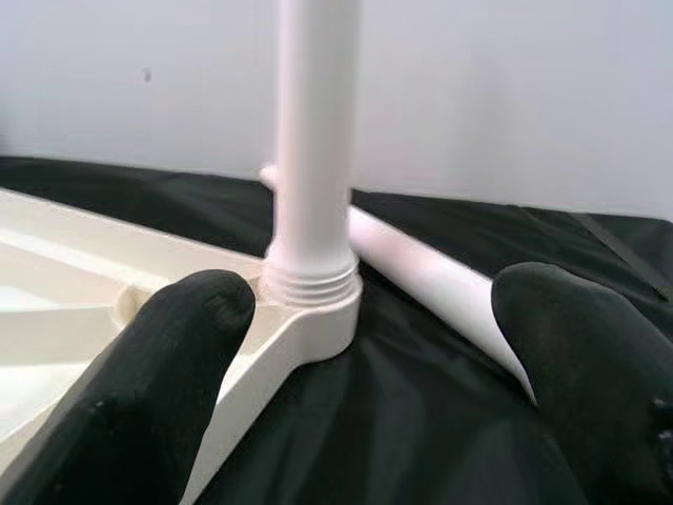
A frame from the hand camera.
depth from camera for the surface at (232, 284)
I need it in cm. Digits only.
9.2

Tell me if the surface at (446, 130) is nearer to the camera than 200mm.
no

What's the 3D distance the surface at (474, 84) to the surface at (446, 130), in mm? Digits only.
49

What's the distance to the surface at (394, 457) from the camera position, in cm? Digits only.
18.6

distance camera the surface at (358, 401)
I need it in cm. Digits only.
21.4

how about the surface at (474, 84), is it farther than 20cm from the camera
yes

